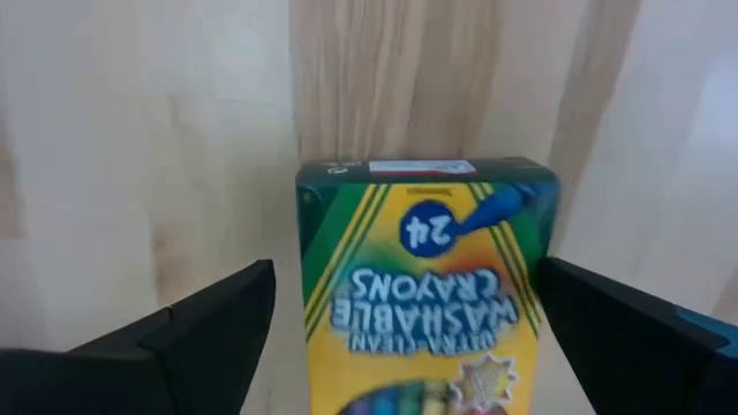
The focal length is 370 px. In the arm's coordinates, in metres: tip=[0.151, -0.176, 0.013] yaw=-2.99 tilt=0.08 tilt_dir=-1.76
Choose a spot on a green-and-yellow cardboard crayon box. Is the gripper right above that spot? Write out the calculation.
Green-and-yellow cardboard crayon box: at (427, 277)
Going straight down, the gripper lands at: (407, 276)
Offset right in the picture: about 0.005 m
Offset up in the picture: about 0.001 m
Picture right, in the arm's axes = (cos(yaw), sin(yaw)) = (cos(-2.99), sin(-2.99)) = (-0.989, -0.151)
Picture up, in the arm's axes = (-sin(yaw), cos(yaw)) = (0.151, -0.989)
Move = offset right * picture right + offset up * picture up = 0.005 * (-0.989, -0.151) + 0.001 * (0.151, -0.989) = (-0.005, -0.002) m
New position = tip + move = (0.151, -0.176) + (-0.005, -0.002) = (0.146, -0.178) m
Distance to move = sqrt((-0.005)^2 + (-0.002)^2) = 0.005 m
Lined up (within 0.02 m)? 0.005 < 0.02, so yes
